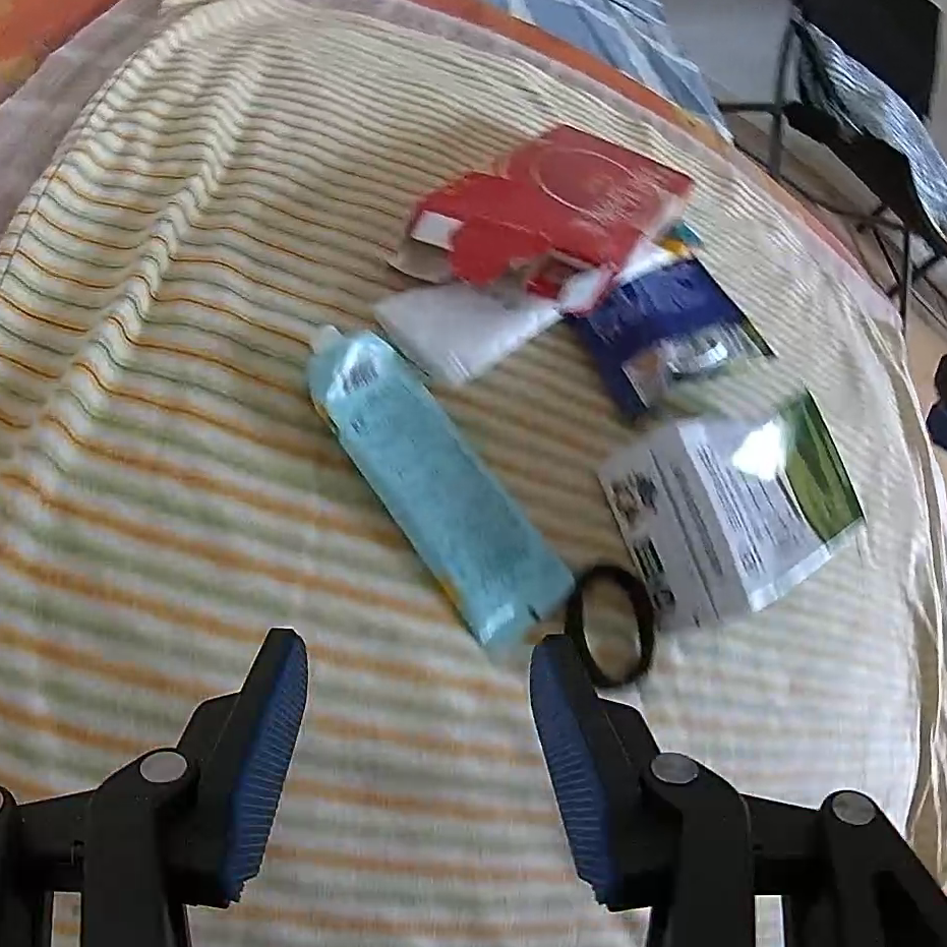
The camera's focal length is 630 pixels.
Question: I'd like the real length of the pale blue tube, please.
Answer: I'd say 105 millimetres.

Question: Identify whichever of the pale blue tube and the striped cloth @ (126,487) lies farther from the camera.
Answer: It's the pale blue tube.

